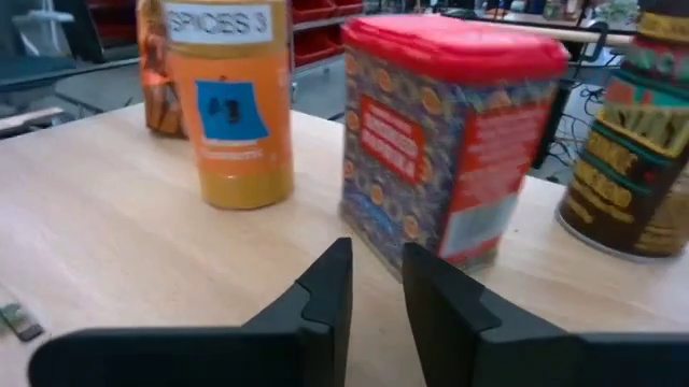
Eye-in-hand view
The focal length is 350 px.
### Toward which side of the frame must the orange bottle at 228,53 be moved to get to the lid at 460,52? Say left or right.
Right

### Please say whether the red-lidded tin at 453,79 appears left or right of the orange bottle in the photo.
Right

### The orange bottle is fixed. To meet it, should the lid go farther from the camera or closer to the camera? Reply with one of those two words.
Farther

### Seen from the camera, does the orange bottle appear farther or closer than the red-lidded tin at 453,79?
Farther

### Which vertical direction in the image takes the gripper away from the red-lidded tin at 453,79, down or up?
Down

